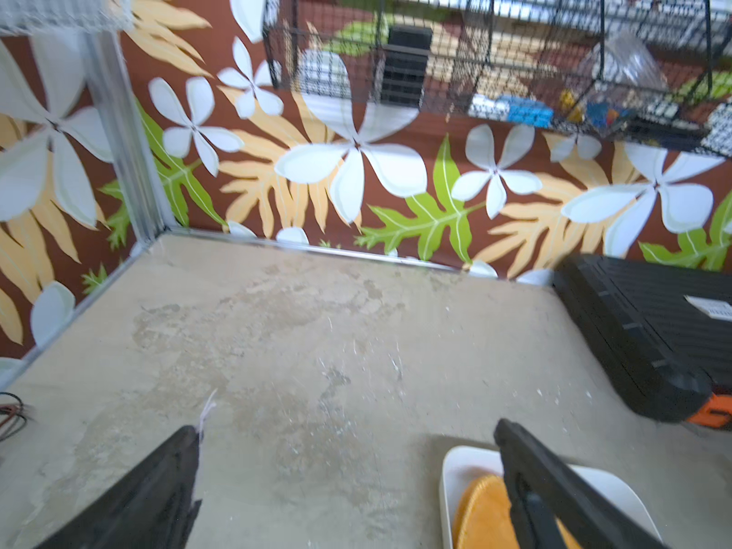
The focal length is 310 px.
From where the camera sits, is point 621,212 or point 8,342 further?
point 621,212

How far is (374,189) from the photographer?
538mm

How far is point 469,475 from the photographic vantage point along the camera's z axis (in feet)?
1.040

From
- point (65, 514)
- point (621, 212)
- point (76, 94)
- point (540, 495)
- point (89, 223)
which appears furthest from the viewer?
point (621, 212)

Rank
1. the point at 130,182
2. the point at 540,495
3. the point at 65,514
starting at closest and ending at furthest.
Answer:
the point at 540,495 → the point at 65,514 → the point at 130,182

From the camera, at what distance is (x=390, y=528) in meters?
0.282

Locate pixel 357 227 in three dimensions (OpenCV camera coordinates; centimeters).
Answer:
(-1.7, -8.6, 59.0)

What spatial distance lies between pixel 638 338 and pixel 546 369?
0.381 ft

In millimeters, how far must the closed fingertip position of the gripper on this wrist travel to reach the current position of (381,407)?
289

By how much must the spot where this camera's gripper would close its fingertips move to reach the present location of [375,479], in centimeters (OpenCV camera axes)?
(1.3, 14.1, 21.3)

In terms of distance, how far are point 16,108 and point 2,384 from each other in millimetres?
303

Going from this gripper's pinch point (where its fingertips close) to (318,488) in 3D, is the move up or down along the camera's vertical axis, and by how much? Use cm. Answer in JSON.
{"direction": "down", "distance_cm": 14.2}

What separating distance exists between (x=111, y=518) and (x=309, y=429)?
296 millimetres

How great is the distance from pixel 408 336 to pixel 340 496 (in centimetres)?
21.7

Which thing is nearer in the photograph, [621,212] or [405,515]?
[405,515]

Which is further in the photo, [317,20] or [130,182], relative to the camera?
[130,182]

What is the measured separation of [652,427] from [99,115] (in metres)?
0.872

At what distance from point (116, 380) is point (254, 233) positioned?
344 mm

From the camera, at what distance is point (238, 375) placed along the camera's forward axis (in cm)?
36.8

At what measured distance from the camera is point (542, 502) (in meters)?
0.080

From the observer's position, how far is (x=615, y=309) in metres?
0.464

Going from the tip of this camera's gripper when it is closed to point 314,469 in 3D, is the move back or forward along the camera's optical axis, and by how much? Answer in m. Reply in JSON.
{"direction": "forward", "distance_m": 0.210}

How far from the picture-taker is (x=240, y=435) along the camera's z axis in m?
0.318

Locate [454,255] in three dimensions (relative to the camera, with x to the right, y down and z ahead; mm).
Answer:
(175, -36, 619)

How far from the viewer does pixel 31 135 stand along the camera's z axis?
35.6cm

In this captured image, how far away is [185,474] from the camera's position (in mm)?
87

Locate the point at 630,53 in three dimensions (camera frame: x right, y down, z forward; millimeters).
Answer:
(268, -210, 319)
